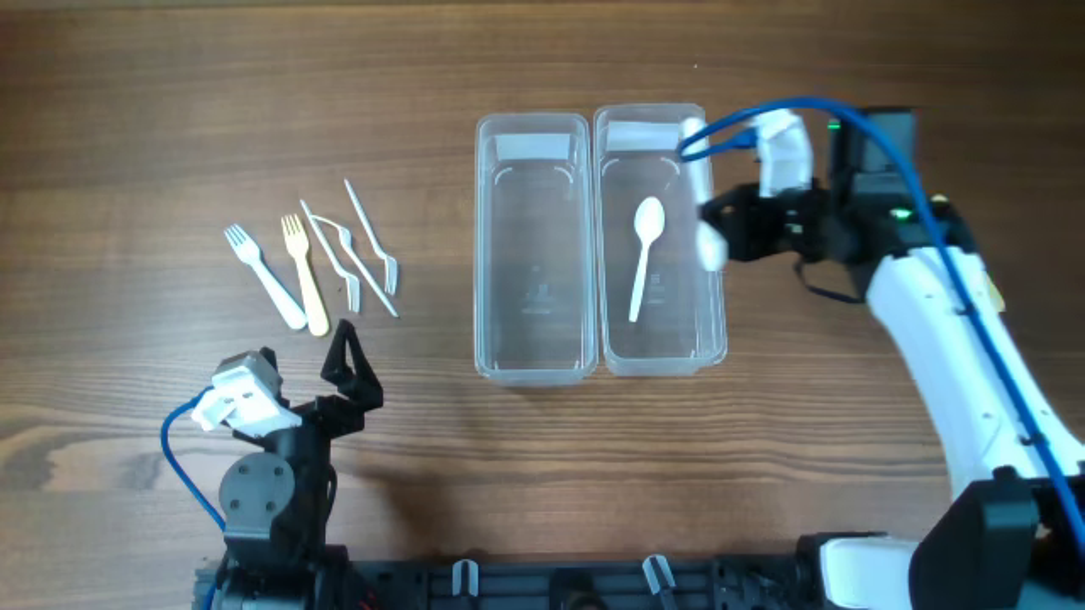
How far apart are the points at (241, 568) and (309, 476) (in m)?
0.090
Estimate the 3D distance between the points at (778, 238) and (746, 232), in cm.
2.9
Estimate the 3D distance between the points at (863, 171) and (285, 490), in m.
0.506
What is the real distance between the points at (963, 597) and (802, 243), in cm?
32.7
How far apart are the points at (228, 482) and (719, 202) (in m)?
0.511
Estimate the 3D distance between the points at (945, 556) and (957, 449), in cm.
6.4
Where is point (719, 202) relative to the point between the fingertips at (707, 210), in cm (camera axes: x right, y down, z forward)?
0.5, -0.5, -3.2
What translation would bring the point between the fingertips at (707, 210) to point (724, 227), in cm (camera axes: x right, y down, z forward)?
1.0, 2.1, -3.4
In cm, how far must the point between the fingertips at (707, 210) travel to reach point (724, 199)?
4.4
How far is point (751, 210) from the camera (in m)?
0.696
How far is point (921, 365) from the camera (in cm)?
51.4
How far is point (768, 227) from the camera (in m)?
0.702
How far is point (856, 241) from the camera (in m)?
0.567
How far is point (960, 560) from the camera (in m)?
0.435
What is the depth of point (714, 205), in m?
0.779
